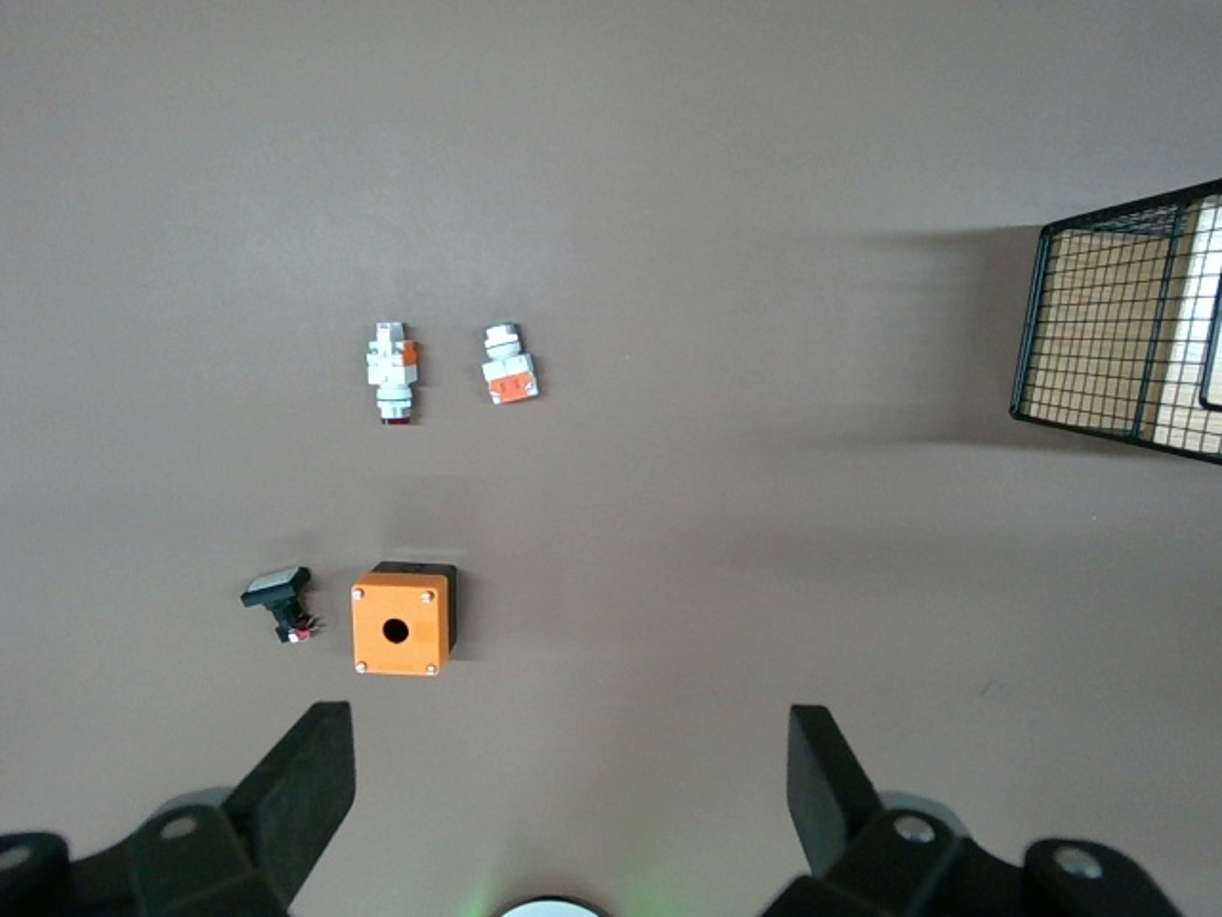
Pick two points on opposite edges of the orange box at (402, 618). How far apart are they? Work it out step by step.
Real span ≈ 8.3 cm
Edge pixels: (354, 618), (455, 618)
Apparent span = 455 - 354 = 101 px
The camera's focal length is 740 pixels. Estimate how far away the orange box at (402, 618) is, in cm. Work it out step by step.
Distance from the camera = focal length · real span / apparent span = 740 · 8.3 / 101 = 60.8 cm
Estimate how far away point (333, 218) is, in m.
0.61
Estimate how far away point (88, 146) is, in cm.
60.3
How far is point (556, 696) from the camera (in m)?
0.69
